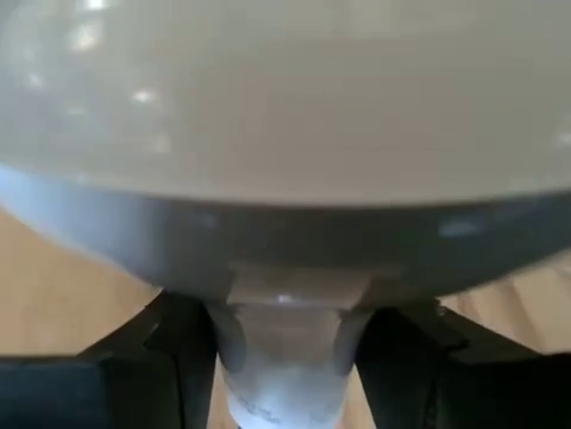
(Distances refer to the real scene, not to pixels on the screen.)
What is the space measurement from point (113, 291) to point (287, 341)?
239 millimetres

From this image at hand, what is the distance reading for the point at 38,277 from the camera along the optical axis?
0.892ft

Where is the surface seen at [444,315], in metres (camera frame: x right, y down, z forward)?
(0.029, 0.019, 0.075)

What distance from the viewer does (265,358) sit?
3.19 inches

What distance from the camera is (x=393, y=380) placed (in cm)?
8.0

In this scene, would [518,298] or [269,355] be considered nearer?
[269,355]

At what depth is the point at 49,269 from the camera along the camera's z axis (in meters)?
0.28

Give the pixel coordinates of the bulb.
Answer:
(271, 155)

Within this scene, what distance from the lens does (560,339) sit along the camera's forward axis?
0.31 meters

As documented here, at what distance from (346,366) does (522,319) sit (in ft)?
0.94

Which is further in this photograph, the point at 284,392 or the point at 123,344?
the point at 284,392

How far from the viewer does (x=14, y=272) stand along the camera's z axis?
27.1 cm

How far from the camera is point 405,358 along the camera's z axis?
7.5 centimetres

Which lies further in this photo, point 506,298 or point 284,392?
point 506,298

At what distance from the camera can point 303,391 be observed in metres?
0.09

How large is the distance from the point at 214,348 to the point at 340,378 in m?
0.03

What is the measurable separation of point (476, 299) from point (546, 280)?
69 millimetres

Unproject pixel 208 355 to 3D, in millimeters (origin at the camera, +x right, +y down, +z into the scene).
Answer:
(-16, 30, 79)
